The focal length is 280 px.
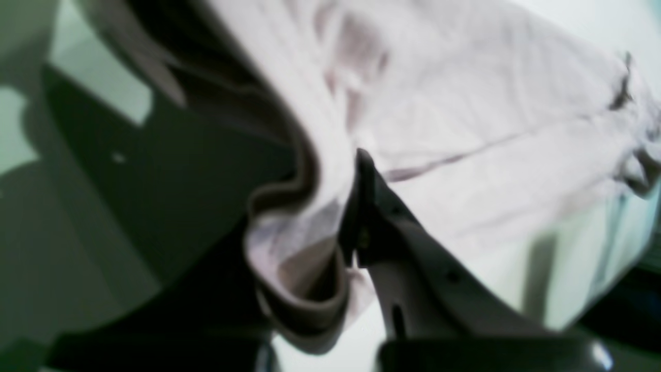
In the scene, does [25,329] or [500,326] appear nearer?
[500,326]

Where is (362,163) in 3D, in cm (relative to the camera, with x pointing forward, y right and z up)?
(10.4, 1.0, 0.9)

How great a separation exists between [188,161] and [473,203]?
185 millimetres

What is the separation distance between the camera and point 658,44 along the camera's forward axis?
35.5cm

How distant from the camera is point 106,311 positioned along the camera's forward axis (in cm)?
10.0

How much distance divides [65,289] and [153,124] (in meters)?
0.063

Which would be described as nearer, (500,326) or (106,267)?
(500,326)

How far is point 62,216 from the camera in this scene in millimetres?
90

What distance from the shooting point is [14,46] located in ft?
0.254

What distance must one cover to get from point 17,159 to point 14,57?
2.9 cm

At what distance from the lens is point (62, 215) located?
0.090m

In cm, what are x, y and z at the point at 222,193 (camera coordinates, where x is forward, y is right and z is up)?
(11.5, -4.6, -0.2)

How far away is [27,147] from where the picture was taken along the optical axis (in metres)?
0.083

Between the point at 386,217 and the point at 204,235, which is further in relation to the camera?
the point at 204,235

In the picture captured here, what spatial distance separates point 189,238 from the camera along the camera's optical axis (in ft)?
0.364

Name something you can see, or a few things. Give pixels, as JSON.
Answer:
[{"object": "T-shirt", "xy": [465, 119]}]

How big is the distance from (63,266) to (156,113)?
60 millimetres

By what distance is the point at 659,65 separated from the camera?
363 millimetres
